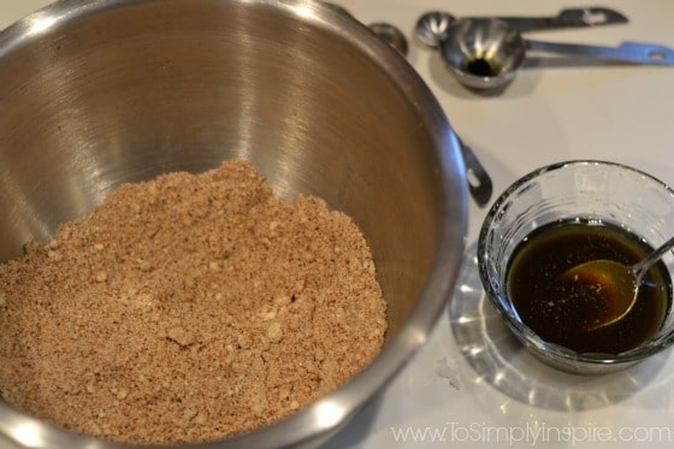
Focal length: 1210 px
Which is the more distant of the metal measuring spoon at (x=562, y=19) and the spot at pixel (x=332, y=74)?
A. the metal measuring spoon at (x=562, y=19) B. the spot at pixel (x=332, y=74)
A.
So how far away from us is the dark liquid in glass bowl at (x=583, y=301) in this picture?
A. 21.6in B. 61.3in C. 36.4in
A.
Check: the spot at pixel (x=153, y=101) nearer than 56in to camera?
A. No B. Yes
B.
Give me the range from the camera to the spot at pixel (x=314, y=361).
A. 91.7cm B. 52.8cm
B.
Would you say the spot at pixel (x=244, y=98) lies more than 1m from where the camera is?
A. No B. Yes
A.
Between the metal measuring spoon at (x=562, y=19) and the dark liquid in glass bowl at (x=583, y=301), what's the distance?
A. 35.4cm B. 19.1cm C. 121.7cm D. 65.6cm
B.
